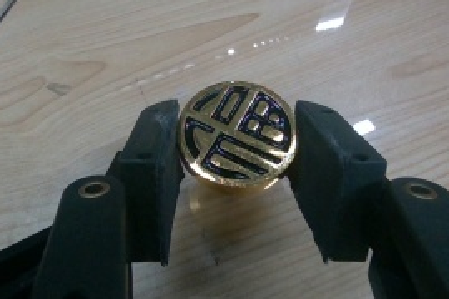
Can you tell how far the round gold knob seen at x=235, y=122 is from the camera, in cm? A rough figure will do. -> About 9 centimeters.
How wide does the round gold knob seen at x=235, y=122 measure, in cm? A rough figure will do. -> 3 centimeters
